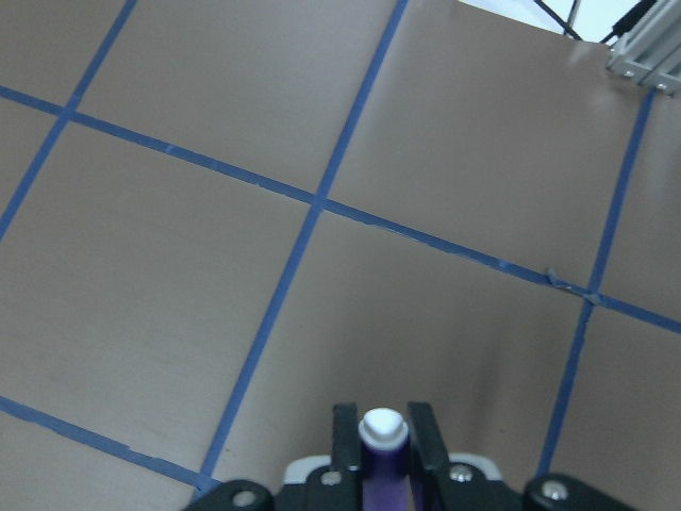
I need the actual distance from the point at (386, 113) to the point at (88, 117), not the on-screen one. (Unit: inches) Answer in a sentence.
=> The segment joining the point at (386, 113) and the point at (88, 117) has a length of 10.5 inches.
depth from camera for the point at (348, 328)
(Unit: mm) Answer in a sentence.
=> The camera sees the point at (348, 328) at a depth of 403 millimeters.
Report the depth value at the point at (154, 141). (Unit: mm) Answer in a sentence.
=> From where the picture was taken, the point at (154, 141) is about 437 millimeters away.
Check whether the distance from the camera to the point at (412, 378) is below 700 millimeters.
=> Yes
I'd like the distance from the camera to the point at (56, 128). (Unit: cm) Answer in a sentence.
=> The estimated depth of the point at (56, 128) from the camera is 43.7 centimeters.
